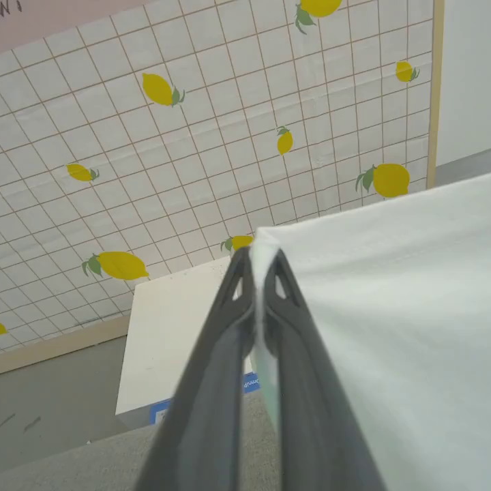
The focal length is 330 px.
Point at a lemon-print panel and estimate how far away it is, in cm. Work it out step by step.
Pixel: (117, 171)
Edges: (78, 27), (171, 272)
Size in pixels = sqrt((171 - 78)**2 + (272 - 27)**2) = 262 px
Real size ~ 46.8 cm
Depth = focal length * real size / size in pixels = 330 * 46.8 / 262 = 58.9 cm
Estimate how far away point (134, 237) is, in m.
0.669
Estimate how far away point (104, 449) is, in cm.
26.2
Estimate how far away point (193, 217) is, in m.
0.667
